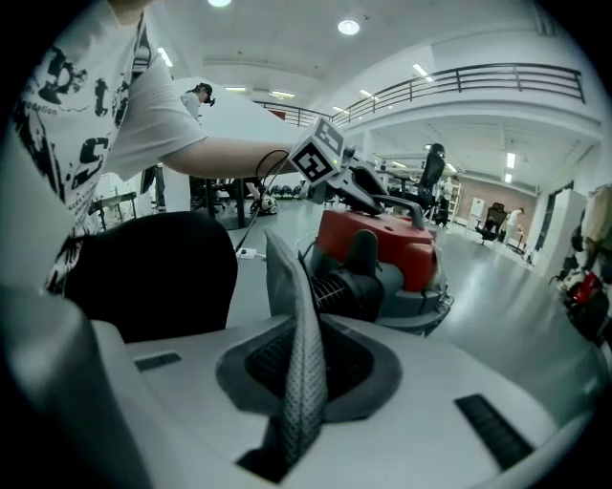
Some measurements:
What distance is the spot at [251, 308] from the camera at? It's roughly 55cm from the lens.
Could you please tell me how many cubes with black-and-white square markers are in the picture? Just one
what's the real distance the spot at pixel [388, 243] to the spot at [268, 134] About 428cm apart.
Give me the range from the camera to the spot at pixel [388, 243]. The camera is 17cm from the spot at pixel [388, 243].
The spot at [268, 134] is how far from the camera? The depth is 314cm.
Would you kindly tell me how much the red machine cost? I'm sorry, but the price of the red machine can't be determined from a photo.
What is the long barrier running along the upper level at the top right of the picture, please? A dark metal railing
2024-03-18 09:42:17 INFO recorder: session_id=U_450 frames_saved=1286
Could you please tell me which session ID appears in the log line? The session ID in the log line is U_450.
